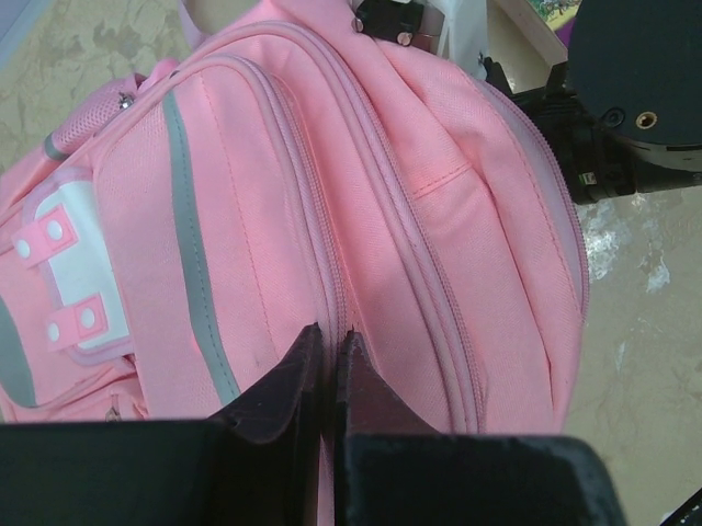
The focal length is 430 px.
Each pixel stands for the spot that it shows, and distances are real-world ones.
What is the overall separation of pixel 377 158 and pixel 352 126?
0.050ft

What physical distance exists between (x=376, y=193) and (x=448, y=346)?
58mm

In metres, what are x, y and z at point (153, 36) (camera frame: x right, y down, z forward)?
(-0.182, -0.205, 0.376)

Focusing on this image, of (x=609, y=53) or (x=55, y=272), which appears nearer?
(x=609, y=53)

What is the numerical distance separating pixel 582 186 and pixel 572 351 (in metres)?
0.072

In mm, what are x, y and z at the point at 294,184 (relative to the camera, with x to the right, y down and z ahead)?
(-22, -28, 146)

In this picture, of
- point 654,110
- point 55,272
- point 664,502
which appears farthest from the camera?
point 664,502

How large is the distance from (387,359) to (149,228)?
11.2 centimetres

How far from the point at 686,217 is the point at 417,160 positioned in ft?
0.961

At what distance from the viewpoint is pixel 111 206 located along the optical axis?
0.185 m

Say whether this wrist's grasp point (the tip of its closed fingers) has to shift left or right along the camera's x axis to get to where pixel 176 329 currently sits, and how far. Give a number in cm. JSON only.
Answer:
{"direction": "left", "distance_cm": 6.5}

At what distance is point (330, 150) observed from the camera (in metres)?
0.156

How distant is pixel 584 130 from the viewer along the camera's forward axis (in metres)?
0.174

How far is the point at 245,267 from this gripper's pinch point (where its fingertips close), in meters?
0.042

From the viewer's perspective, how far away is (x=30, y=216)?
21.7cm

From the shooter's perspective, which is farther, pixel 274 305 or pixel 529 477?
pixel 274 305

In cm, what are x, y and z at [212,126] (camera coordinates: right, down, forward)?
(-5.6, -5.4, 16.3)

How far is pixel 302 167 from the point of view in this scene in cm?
14.8

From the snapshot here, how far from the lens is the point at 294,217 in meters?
0.145

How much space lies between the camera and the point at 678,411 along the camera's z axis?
1.119 feet

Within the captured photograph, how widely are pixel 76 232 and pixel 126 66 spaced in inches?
9.75

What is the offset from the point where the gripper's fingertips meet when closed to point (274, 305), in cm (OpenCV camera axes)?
(-2.1, -1.1, 0.3)

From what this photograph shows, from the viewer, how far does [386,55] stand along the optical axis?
0.169m

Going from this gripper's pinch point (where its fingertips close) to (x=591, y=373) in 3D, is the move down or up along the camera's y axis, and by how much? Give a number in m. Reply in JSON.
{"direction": "down", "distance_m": 0.063}

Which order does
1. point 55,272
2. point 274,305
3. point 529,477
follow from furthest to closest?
point 55,272 > point 274,305 > point 529,477

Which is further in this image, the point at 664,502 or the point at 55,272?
the point at 664,502

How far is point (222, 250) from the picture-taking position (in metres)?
0.162
